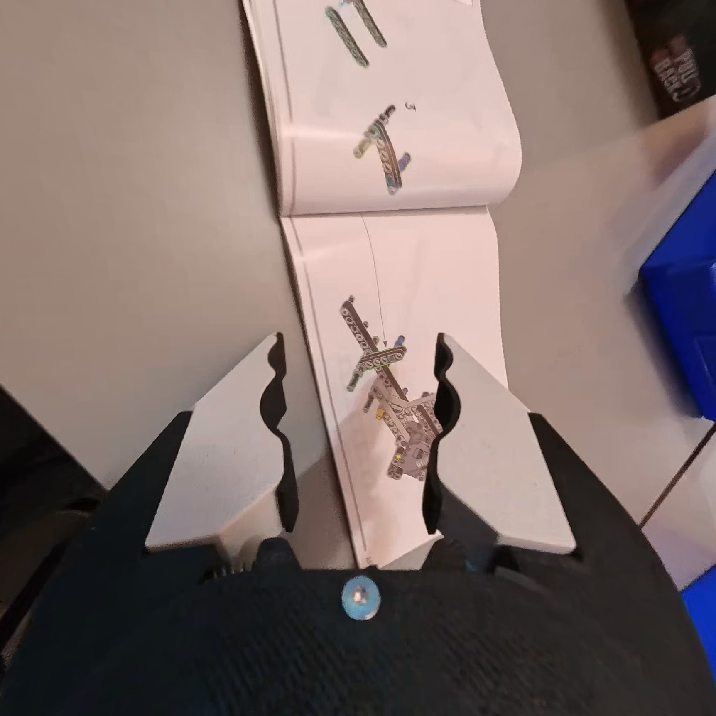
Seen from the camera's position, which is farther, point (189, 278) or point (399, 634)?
point (189, 278)

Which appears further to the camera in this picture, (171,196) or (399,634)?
(171,196)

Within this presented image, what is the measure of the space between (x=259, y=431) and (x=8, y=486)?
278mm

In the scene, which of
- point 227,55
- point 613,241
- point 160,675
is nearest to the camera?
point 160,675

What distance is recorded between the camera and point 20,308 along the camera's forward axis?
0.414 ft

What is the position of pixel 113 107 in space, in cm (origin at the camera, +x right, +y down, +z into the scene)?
(-9.6, -9.8, 13.4)

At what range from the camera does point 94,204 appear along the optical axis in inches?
5.25

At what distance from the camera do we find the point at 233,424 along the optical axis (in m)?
0.085

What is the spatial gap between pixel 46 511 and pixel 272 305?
283mm

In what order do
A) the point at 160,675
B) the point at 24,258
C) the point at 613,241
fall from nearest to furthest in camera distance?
the point at 160,675, the point at 24,258, the point at 613,241

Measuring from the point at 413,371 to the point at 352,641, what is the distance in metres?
0.157

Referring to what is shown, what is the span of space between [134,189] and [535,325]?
0.781ft

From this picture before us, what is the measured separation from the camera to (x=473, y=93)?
0.565 feet

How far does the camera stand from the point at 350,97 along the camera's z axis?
0.147 metres

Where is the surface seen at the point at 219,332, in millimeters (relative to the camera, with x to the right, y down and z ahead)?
(-63, -11, 153)

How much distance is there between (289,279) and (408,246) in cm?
7.0

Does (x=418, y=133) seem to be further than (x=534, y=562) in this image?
Yes

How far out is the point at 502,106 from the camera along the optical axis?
0.179 meters

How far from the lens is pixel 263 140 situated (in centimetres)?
15.6

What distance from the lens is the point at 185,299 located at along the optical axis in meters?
0.148

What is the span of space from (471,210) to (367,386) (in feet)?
0.402

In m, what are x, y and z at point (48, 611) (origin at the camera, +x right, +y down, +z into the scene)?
(-0.047, 0.039, 0.051)

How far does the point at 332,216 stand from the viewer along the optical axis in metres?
0.171
